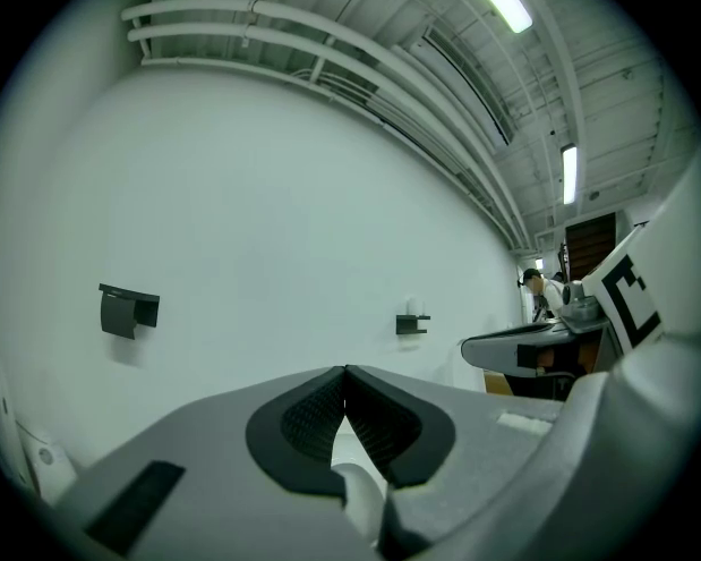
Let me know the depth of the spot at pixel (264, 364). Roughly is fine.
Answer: Depth: 0.51 metres.
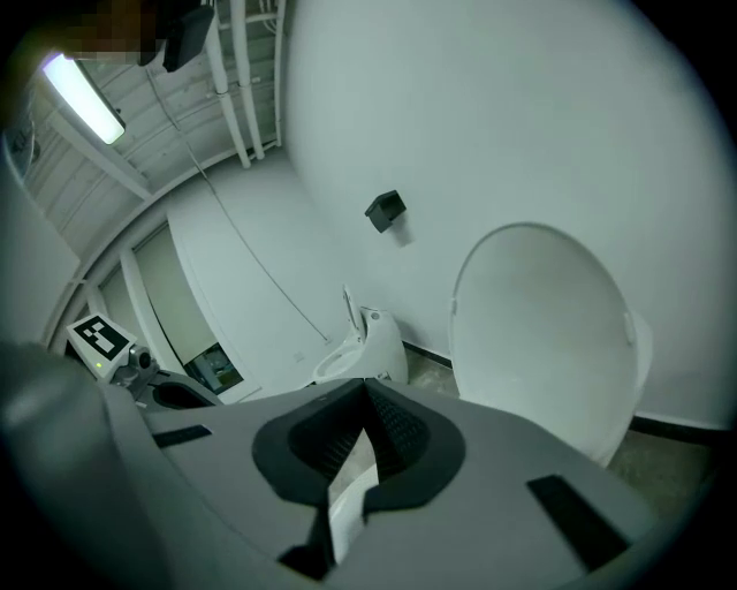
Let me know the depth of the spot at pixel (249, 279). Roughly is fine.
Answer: Depth: 1.55 metres.
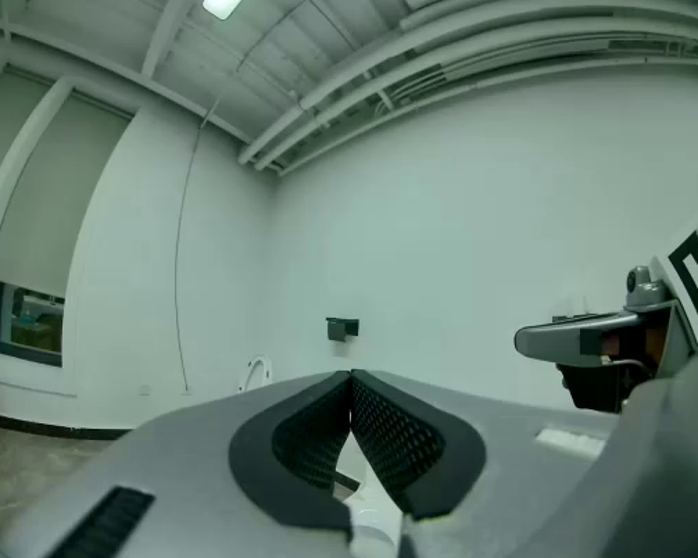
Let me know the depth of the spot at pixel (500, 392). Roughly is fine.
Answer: Depth: 0.75 metres.
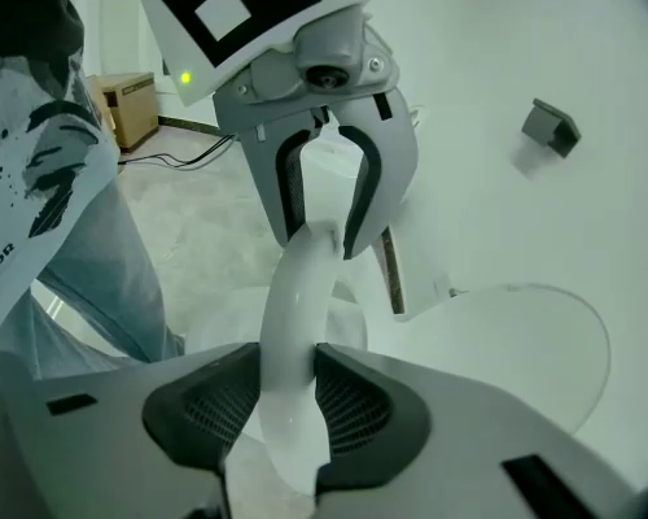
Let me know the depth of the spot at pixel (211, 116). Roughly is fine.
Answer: Depth: 1.29 metres.
